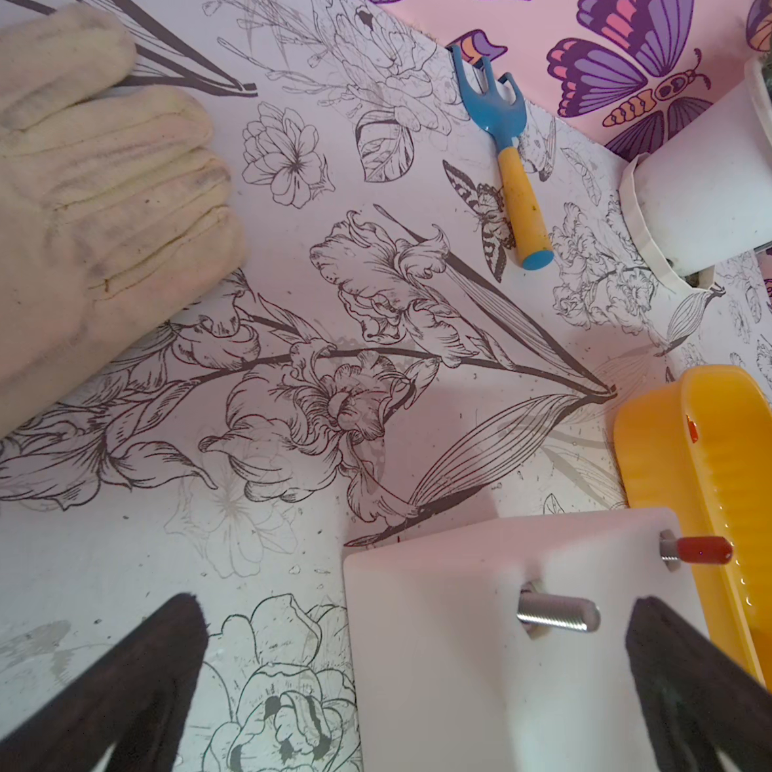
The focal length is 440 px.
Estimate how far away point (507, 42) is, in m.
0.421
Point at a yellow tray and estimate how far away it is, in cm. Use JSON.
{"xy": [717, 473], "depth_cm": 41.7}
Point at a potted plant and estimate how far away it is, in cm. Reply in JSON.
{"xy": [748, 178], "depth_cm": 39.3}
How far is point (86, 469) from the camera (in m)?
0.170
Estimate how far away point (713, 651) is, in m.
0.075
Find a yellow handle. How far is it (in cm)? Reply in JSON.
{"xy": [534, 252], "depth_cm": 33.7}
